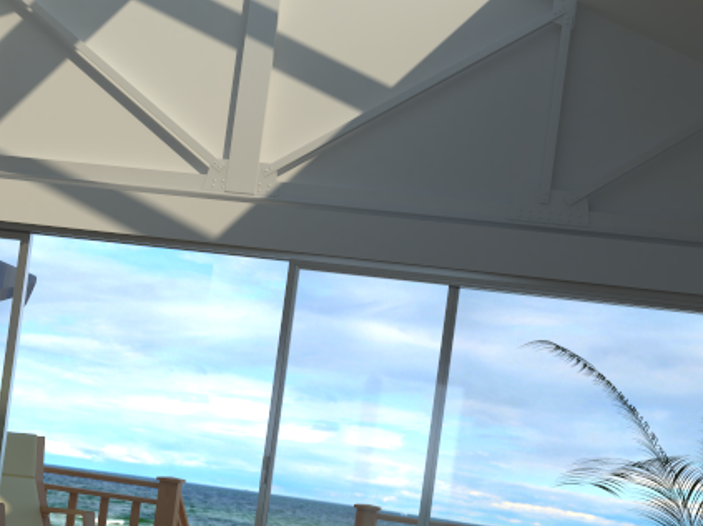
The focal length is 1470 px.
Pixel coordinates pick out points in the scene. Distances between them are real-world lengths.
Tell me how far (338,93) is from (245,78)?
436 mm

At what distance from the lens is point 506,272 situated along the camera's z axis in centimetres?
665

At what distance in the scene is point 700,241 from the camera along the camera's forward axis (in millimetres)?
6605

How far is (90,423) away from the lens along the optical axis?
13.2m

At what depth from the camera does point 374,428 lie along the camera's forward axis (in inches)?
263

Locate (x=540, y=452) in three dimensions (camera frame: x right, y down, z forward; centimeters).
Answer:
(84, 84, 659)

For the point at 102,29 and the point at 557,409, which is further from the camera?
the point at 102,29

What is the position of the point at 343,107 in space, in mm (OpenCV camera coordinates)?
(-45, -714, 6928)

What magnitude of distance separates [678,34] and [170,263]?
7.59 meters

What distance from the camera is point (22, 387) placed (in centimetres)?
1310

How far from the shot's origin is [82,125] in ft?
23.1

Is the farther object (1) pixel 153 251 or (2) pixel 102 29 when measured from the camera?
(1) pixel 153 251

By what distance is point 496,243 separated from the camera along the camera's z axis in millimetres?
6668

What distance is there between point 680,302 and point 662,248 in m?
0.25

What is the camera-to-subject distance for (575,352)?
664cm

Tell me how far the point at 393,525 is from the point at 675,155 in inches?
80.9

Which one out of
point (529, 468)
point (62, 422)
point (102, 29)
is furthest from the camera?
point (62, 422)

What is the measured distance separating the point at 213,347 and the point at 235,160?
668cm

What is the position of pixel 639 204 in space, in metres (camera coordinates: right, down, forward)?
(1.26, -0.25, 6.73)

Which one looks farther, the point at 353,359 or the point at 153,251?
the point at 153,251

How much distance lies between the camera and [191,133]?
22.9ft

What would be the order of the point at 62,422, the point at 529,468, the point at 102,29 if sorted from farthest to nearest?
the point at 62,422
the point at 102,29
the point at 529,468

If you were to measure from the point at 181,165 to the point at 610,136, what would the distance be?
1949mm
